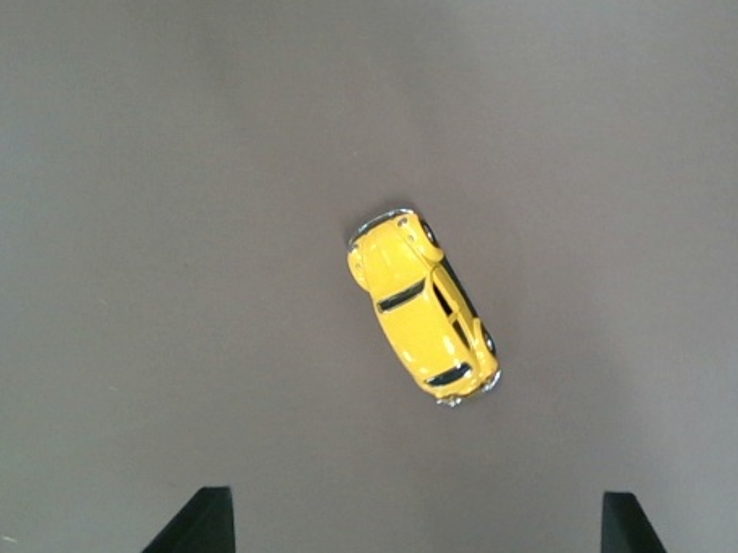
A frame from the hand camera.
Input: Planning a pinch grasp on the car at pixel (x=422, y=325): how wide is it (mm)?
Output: roughly 48 mm
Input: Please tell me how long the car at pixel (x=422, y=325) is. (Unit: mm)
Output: roughly 109 mm
